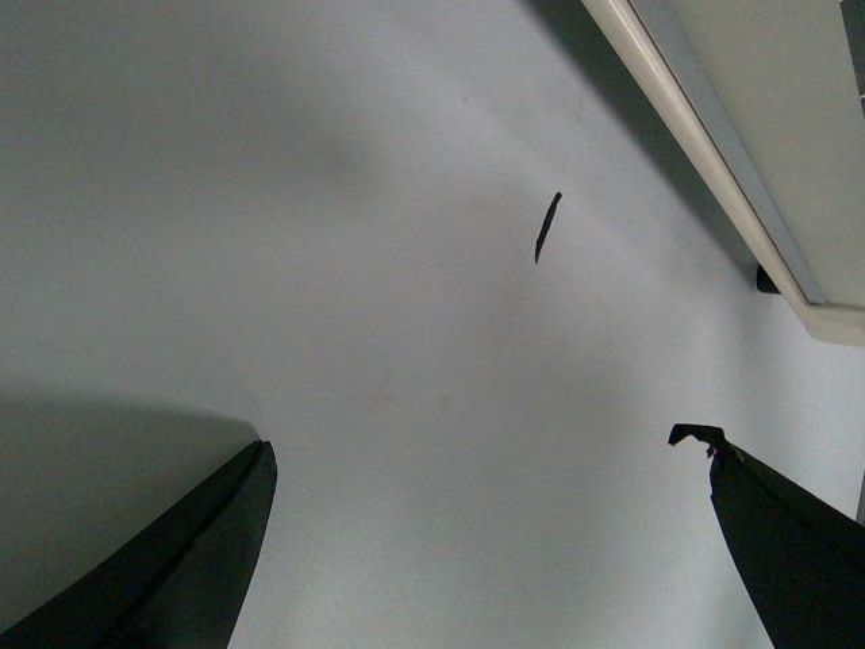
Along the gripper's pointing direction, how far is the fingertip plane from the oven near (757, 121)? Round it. It's 8 centimeters.
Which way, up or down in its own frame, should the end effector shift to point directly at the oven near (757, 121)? Shift up.
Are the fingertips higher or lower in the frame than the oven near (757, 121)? The fingertips are lower in the frame.
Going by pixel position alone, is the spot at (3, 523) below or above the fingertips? In the photo, the spot at (3, 523) is below the fingertips.
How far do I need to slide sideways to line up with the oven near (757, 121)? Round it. Estimate: 8 centimeters right.
